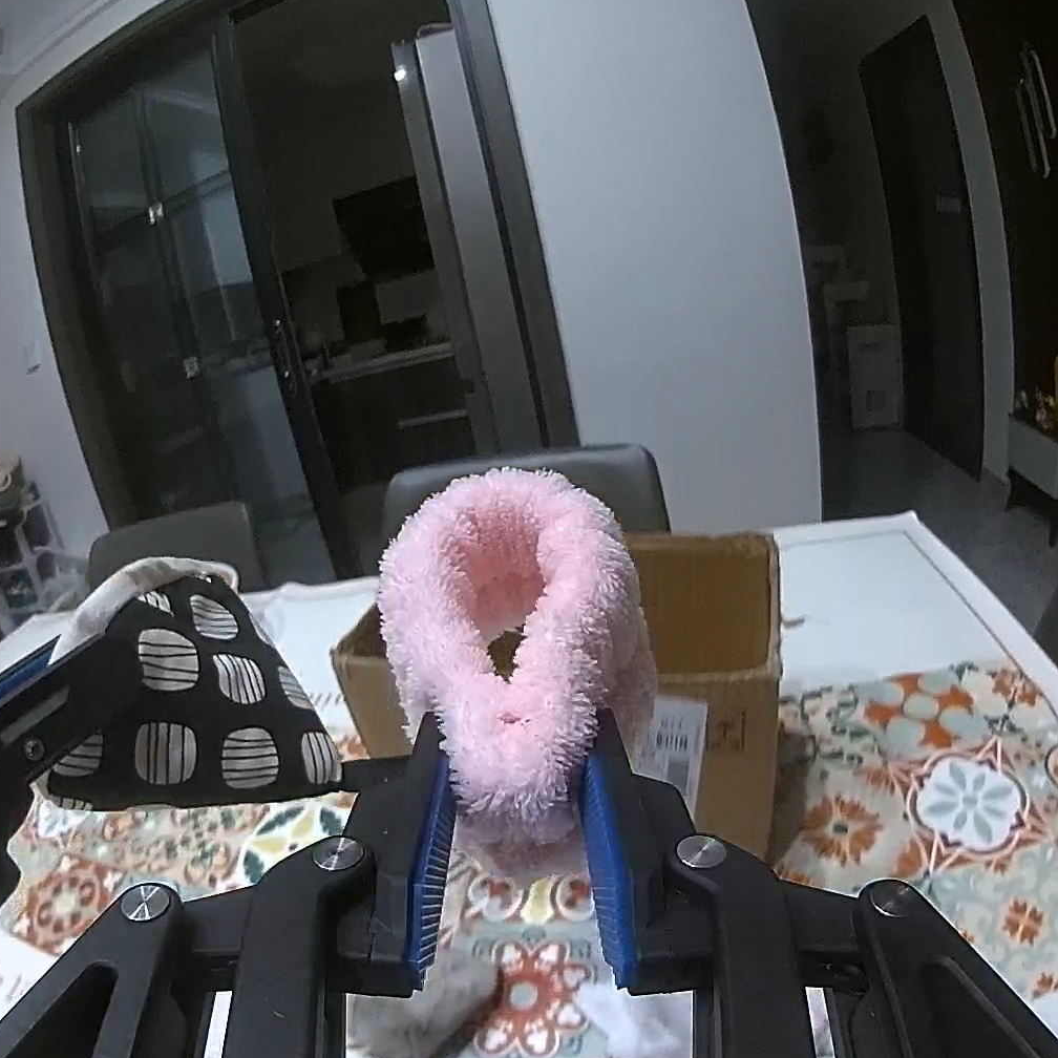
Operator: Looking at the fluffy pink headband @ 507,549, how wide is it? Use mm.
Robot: 49 mm
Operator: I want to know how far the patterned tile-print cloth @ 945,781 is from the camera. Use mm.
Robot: 334 mm
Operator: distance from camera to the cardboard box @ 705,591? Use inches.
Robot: 15.6 in
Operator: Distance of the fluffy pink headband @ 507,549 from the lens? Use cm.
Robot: 14.3 cm
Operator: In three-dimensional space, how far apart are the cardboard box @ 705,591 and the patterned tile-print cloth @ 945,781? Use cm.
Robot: 21.0 cm
